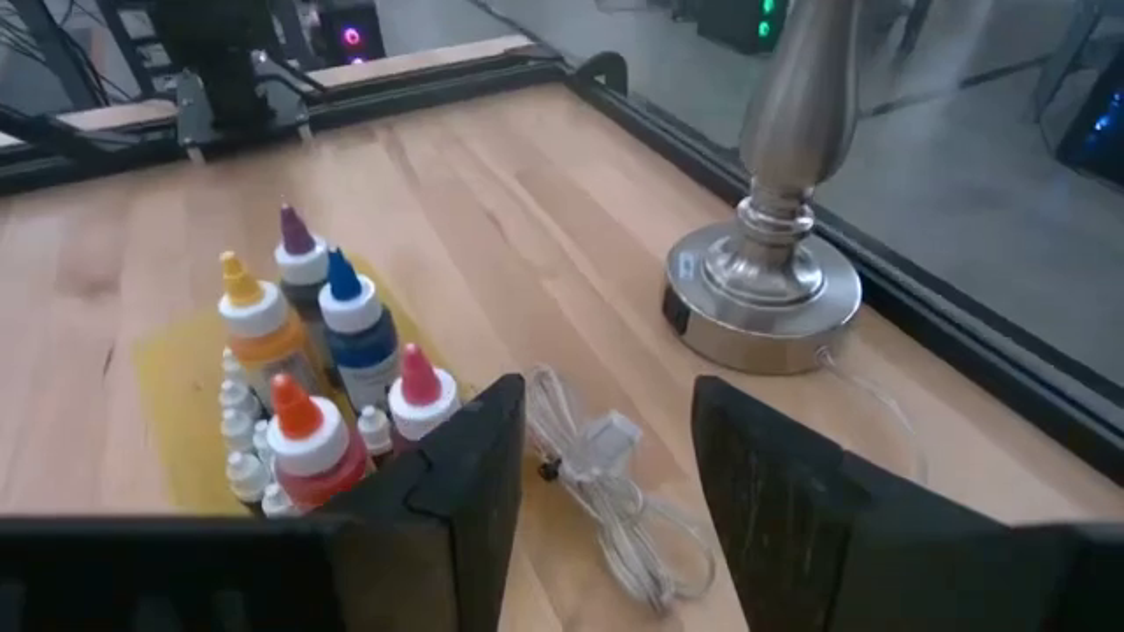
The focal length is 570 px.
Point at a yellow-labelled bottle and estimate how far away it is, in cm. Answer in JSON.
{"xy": [267, 341], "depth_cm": 28.0}
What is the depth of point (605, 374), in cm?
37.0
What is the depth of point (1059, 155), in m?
2.92
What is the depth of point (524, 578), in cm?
27.0
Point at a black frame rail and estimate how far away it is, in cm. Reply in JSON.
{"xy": [961, 332], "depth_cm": 37.1}
